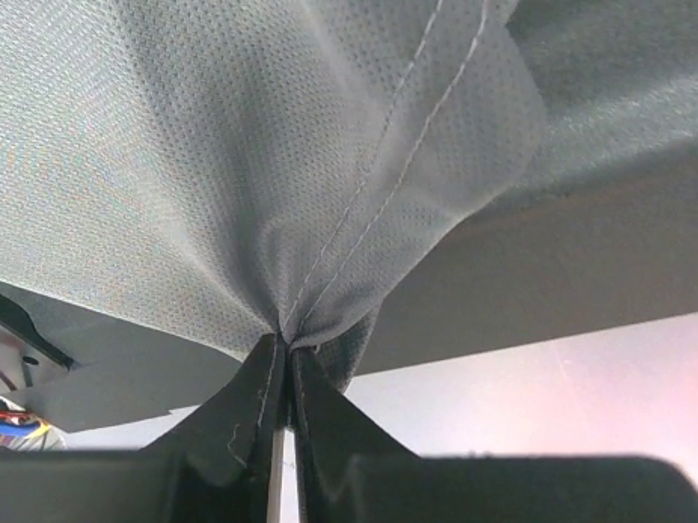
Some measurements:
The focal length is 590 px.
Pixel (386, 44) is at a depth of 4 inches.
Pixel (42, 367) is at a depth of 8 inches.
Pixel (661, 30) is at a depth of 4 inches.
